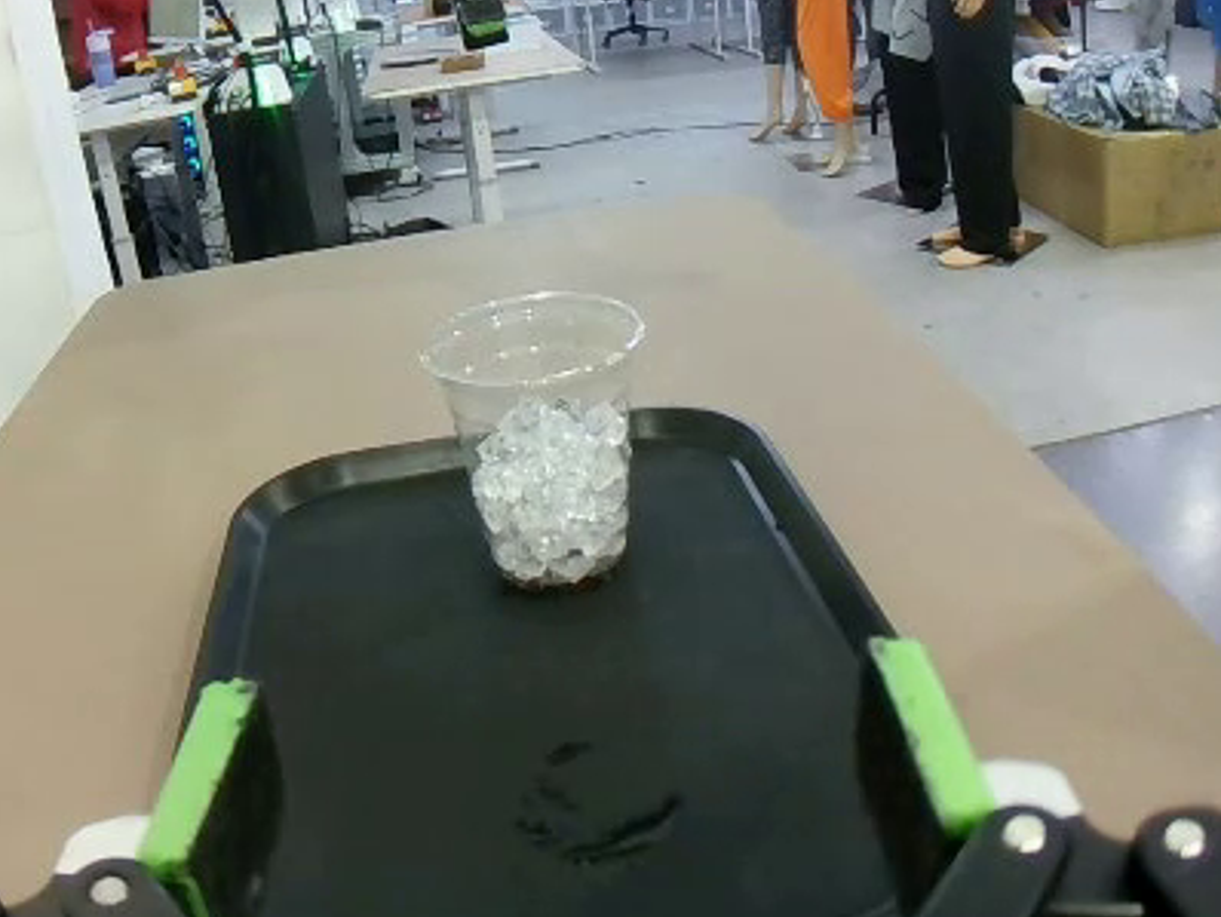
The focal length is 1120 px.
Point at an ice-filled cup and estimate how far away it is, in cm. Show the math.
Location: (529, 369)
Edges: (513, 579), (536, 295)
Apparent span = sqrt((536 - 513)^2 + (579 - 295)^2) = 285 px
Actual span ≈ 11.5 cm
Depth = focal length * actual span / apparent span = 1120 * 11.5 / 285 = 45.2 cm
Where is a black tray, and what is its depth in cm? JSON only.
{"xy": [562, 798], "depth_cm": 33.4}
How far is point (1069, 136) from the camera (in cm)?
319.1
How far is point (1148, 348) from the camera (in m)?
2.48
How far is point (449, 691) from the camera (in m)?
0.39
